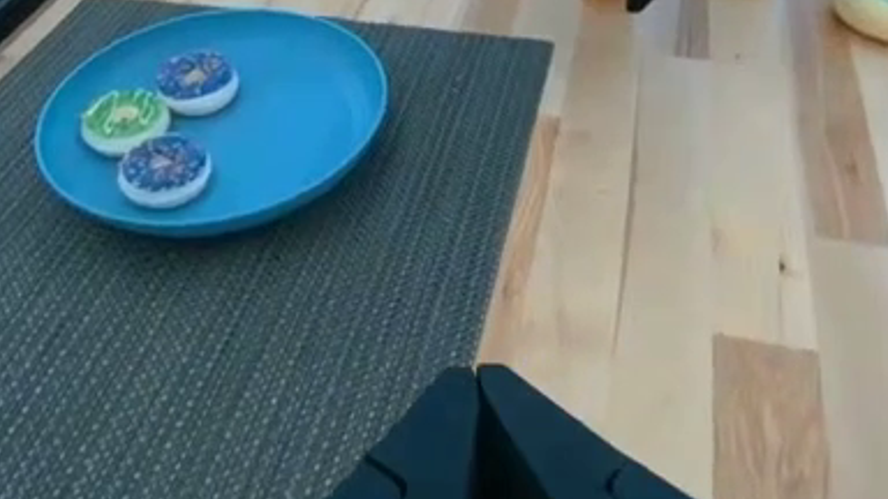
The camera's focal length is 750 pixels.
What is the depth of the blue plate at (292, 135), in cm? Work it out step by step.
Real size ≈ 19.2 cm
Edges: (38, 122), (380, 122)
Apparent size = 380 - 38 = 342 px
Distance = focal length × real size / apparent size = 750 × 19.2 / 342 = 42.1 cm
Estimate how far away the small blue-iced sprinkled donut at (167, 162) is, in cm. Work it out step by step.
Real size ≈ 5.0 cm
Edges: (119, 170), (211, 170)
Apparent size = 211 - 119 = 92 px
Distance = focal length × real size / apparent size = 750 × 5.0 / 92 = 40.8 cm
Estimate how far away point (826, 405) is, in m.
0.320
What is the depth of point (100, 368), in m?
0.342
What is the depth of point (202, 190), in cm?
40.5
